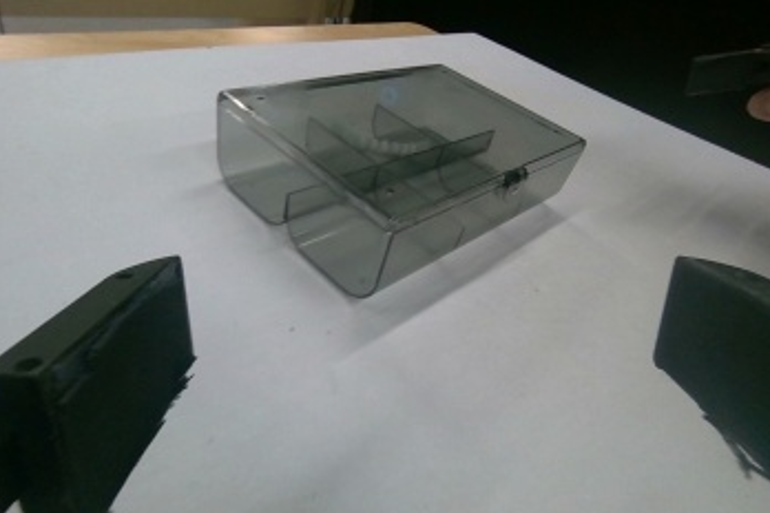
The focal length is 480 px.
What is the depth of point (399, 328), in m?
0.211
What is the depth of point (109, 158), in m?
0.259
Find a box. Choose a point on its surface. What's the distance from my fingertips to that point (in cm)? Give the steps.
Where the fingertips would meet: at (414, 273), depth ≈ 11.2 cm
Box: at (357, 164), depth ≈ 26.5 cm
Ahead = object depth - fingertip depth = 26.5 - 11.2 = 15.3 cm
Right of the fingertips ≈ -1.8 cm
Down from the fingertips ≈ -5.7 cm
Total distance = √(ahead² + right² + down²) = √(15.3² + (-1.8)² + (-5.7)²) = 16.4 cm
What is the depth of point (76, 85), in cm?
31.1
